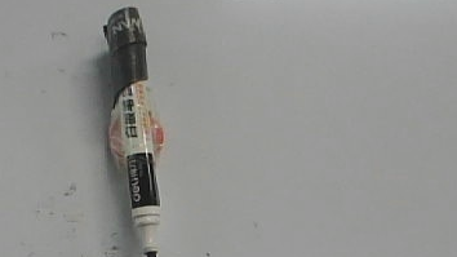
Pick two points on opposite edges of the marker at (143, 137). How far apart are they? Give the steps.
Real size ≈ 2.9 cm
Edge pixels: (110, 144), (162, 134)
Size in the image = sqrt((162 - 110)^2 + (144 - 134)^2) = 53 px
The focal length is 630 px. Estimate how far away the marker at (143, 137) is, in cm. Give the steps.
Distance = focal length * real size / size in the image = 630 * 2.9 / 53 = 34.5 cm
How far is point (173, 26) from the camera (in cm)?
36.5
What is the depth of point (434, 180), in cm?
34.6
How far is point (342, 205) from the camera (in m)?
0.34
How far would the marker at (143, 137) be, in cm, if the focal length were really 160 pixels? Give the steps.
Distance = focal length * real size / size in the image = 160 * 2.9 / 53 = 8.8 cm
